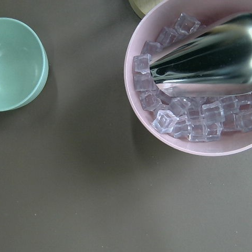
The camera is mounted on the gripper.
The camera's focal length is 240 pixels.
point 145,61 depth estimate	30.2 centimetres
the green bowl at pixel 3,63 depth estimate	39.2 centimetres
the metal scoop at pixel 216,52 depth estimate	27.0 centimetres
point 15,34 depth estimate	36.5 centimetres
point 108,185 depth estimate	37.7 centimetres
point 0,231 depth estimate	38.8 centimetres
